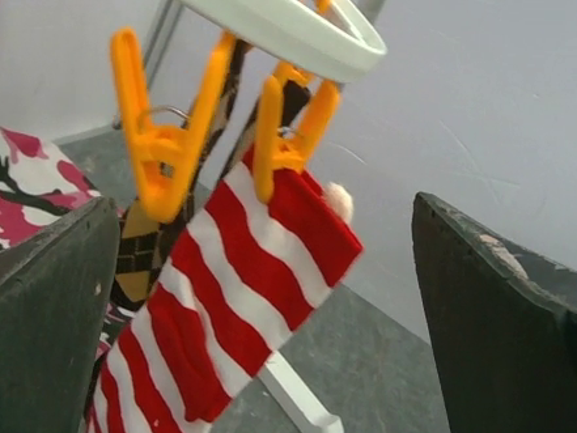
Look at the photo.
the red-and-white striped sock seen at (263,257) distance from lens: 24.1 centimeters
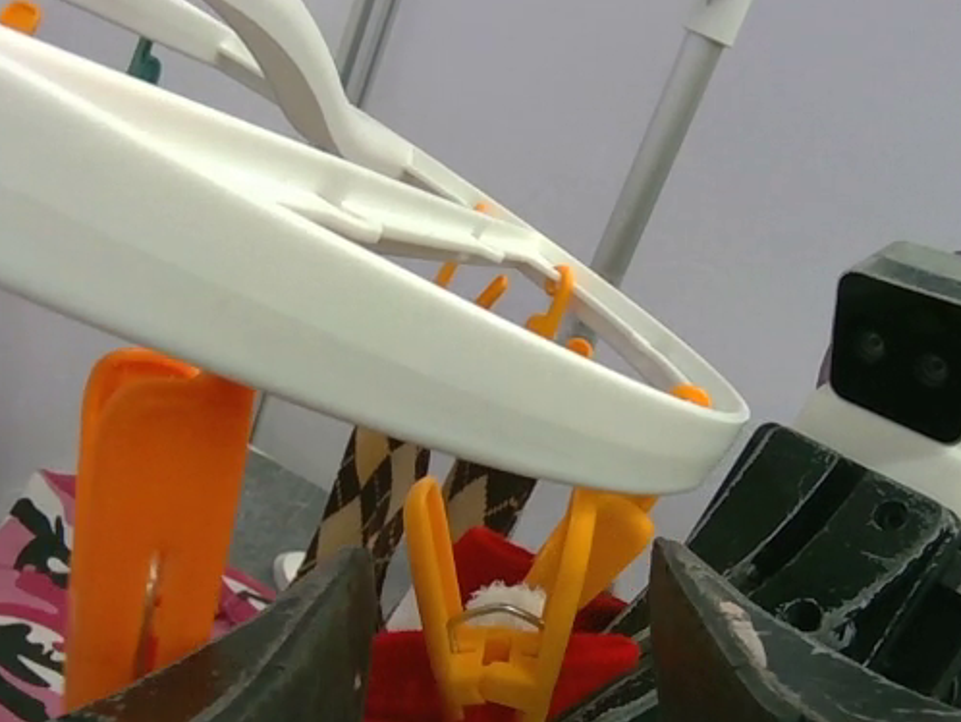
the orange clothespin seen at (163,412) distance from lens: 9.9 centimeters
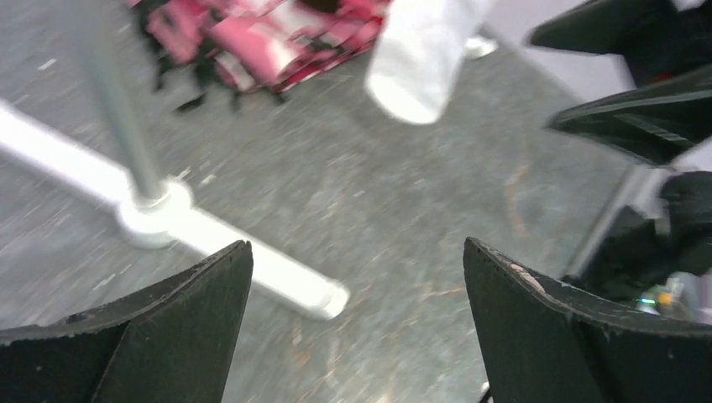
the pink camouflage cloth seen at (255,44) distance from lens: 42.0 centimeters
